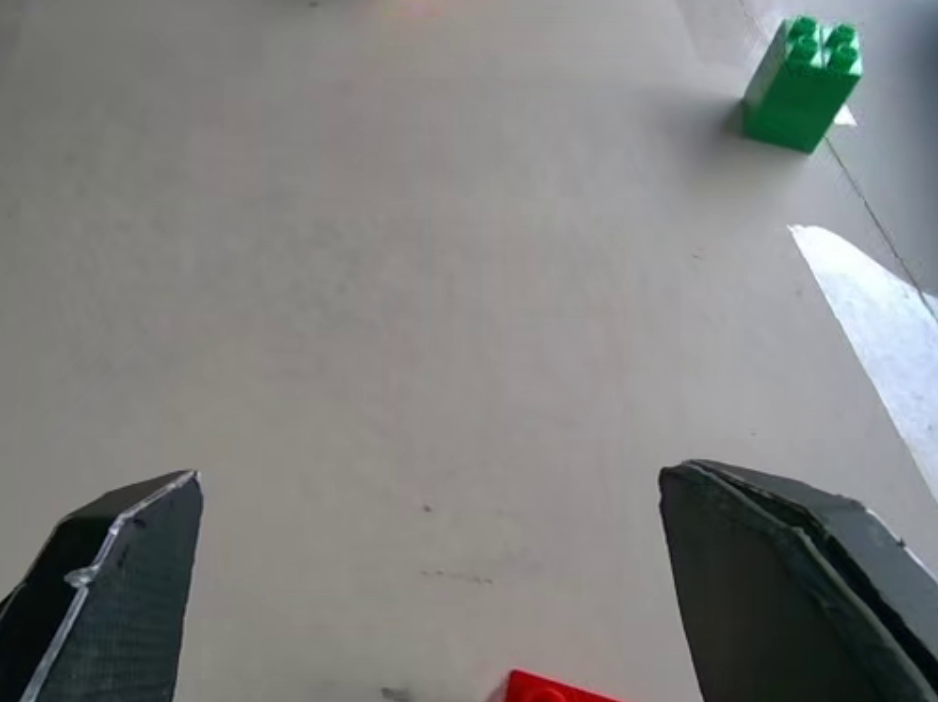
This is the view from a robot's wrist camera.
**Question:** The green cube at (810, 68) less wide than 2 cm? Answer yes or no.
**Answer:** no

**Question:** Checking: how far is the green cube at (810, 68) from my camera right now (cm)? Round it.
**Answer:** 29

